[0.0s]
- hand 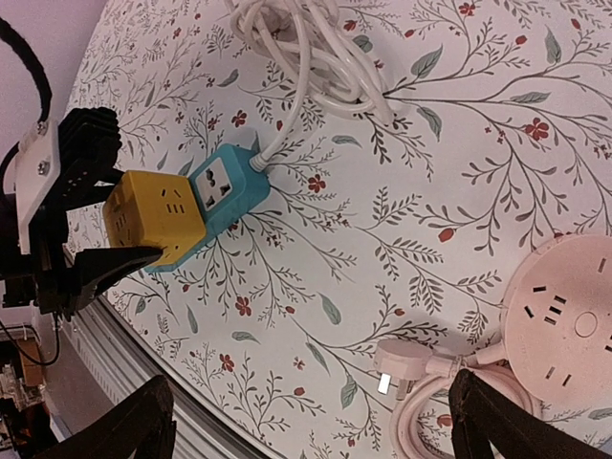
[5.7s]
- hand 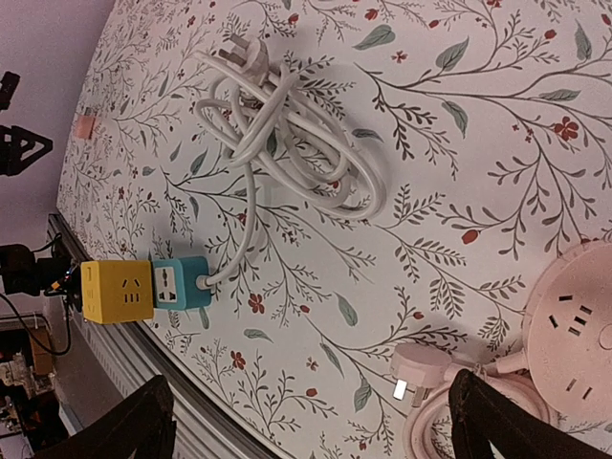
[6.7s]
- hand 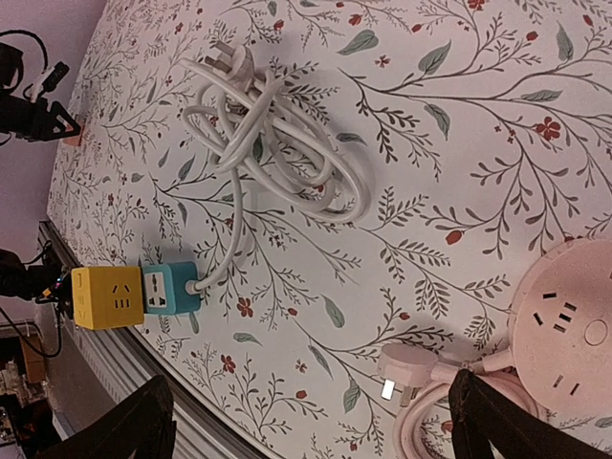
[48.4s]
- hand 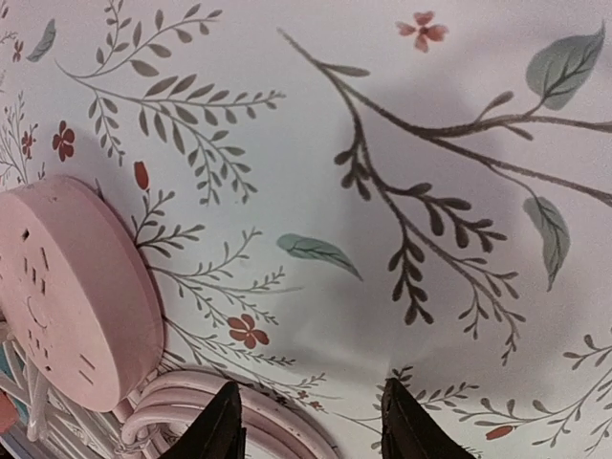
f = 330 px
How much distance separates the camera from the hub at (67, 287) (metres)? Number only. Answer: 0.083
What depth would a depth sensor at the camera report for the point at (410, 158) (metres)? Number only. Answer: 0.075
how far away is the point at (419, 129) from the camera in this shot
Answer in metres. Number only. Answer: 0.072
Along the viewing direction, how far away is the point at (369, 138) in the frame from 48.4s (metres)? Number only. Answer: 0.076
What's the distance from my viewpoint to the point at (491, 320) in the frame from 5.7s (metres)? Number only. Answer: 0.174
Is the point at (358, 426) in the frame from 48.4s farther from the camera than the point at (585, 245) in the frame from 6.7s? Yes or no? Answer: no
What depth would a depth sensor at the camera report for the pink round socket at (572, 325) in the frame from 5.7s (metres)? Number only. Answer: 0.125
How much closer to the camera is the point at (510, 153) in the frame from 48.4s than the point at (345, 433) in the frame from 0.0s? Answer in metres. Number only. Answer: 0.157
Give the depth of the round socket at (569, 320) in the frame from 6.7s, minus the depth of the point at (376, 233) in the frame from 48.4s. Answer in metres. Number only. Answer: 0.045
